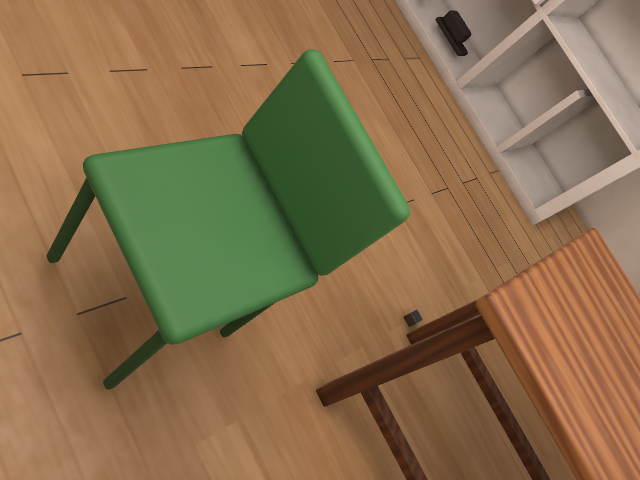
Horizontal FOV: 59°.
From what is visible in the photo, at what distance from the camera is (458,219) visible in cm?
267.1

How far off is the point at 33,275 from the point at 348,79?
5.593 ft

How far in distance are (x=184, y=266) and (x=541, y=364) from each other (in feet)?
2.560

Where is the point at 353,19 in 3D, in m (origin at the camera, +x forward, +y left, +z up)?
(2.932, -0.173, 1.136)

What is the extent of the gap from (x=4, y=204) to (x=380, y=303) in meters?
1.280

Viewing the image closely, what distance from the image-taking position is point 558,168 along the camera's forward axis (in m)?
3.266

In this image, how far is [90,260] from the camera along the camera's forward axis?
1.577 metres

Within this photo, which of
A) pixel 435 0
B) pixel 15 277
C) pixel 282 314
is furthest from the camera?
pixel 435 0

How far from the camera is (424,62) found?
124.27 inches

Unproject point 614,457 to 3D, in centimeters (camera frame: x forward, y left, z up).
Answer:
(121.7, -63.0, -46.5)

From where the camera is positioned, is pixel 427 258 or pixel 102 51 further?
pixel 427 258

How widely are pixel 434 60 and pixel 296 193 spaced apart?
2.211 metres

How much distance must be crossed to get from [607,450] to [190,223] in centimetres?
101.2

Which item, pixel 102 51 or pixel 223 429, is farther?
pixel 102 51

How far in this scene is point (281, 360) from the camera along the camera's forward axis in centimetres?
178.3

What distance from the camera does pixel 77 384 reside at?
4.650 ft

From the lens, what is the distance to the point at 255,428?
5.358 ft

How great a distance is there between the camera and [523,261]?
2829mm

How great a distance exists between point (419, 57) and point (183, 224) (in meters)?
2.337

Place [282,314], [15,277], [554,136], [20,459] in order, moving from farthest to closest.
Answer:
[554,136] > [282,314] > [15,277] > [20,459]

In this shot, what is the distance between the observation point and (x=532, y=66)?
10.587 feet

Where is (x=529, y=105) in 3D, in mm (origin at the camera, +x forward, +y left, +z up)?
(3293, -1212, 778)

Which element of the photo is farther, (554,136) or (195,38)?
(554,136)
